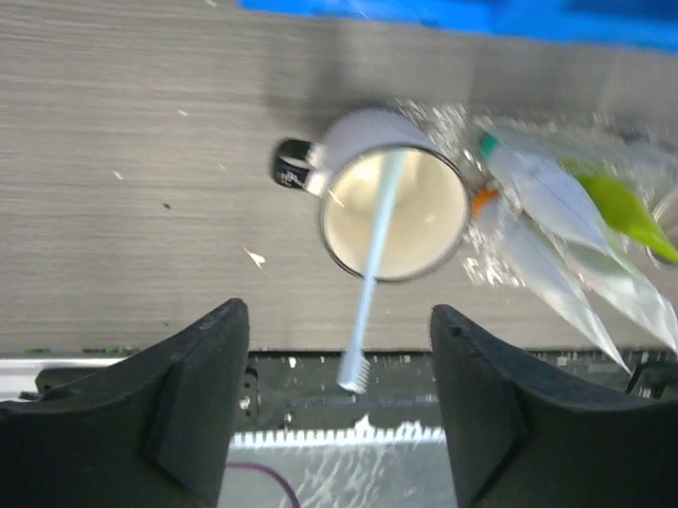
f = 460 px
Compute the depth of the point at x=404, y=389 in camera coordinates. Estimated at 478 mm.
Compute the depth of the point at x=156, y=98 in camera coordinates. Estimated at 313 mm.
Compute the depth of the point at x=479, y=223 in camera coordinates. Estimated at 377 mm.
